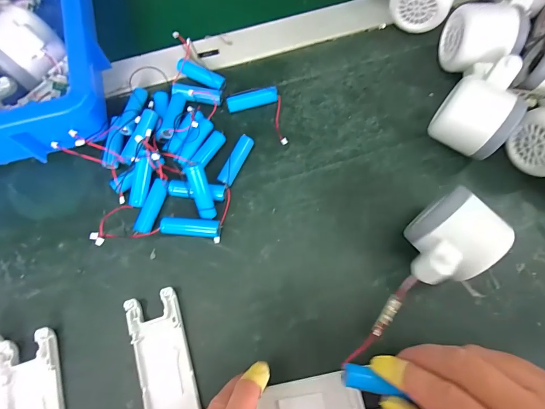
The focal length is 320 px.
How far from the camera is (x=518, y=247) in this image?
11.02 inches

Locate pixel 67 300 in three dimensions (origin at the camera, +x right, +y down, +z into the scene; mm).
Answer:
(-172, 81, 268)

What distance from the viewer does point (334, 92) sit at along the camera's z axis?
33.1 cm

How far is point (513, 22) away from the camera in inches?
11.25

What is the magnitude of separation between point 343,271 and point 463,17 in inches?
10.24

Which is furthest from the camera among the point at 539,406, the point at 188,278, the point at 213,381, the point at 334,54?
the point at 334,54

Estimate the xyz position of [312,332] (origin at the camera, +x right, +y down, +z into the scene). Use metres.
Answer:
(0.032, 0.104, 0.260)

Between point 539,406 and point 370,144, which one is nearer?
point 539,406

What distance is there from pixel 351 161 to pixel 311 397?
0.204 metres

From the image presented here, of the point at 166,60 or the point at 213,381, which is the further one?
the point at 166,60

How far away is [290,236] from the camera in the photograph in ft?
0.936

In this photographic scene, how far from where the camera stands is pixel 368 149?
1.021ft

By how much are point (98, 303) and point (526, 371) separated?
30.3 centimetres

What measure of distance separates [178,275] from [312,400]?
0.476 ft

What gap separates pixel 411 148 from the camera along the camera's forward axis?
1.025 feet

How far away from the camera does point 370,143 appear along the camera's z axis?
0.314m

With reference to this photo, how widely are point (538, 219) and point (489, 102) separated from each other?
117 mm

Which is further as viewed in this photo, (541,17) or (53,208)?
(541,17)

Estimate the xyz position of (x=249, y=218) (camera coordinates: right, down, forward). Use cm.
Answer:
(-2.1, 1.3, 29.1)

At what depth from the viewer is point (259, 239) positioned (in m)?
0.284

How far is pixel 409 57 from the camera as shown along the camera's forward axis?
346mm

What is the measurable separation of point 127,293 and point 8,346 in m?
0.093

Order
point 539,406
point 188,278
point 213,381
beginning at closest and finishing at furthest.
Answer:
point 539,406
point 213,381
point 188,278
